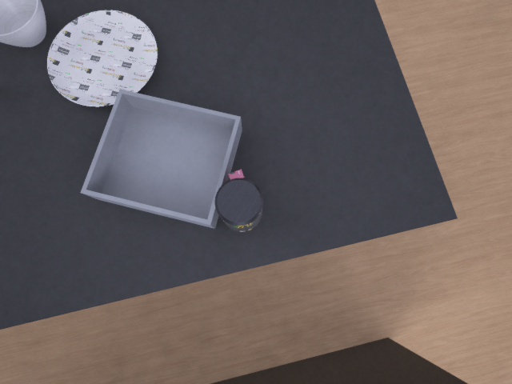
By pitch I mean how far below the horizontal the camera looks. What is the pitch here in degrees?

Approximately 77 deg

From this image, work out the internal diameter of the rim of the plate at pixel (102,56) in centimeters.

Approximately 22 centimeters

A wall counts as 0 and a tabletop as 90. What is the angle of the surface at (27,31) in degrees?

Approximately 15 deg

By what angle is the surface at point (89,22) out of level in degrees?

Approximately 22 deg

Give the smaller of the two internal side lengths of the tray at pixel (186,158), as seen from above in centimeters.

Approximately 18 centimeters

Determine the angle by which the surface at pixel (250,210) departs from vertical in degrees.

Approximately 90 deg

